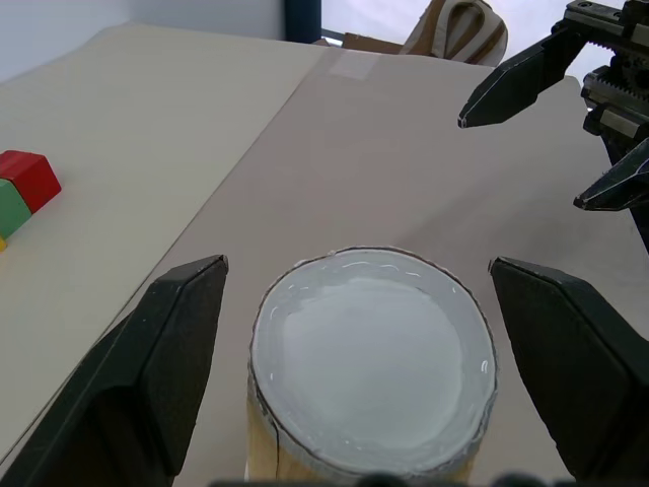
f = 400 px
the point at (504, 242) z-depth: 14.1 inches
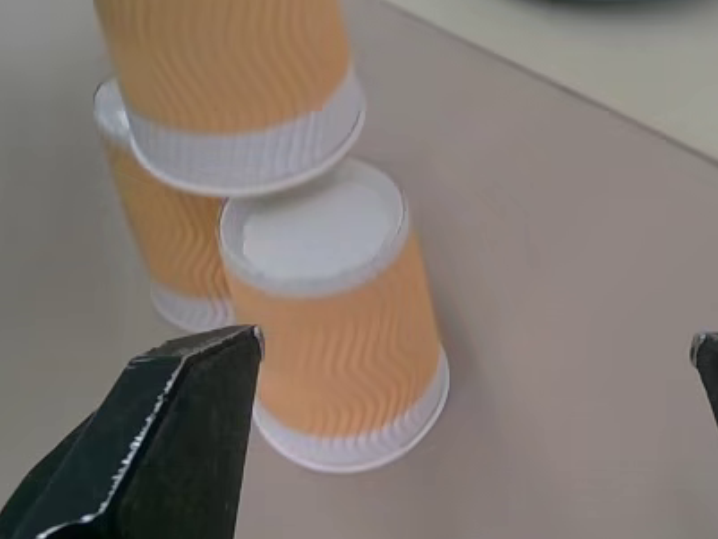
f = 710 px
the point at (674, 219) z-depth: 12.0 inches
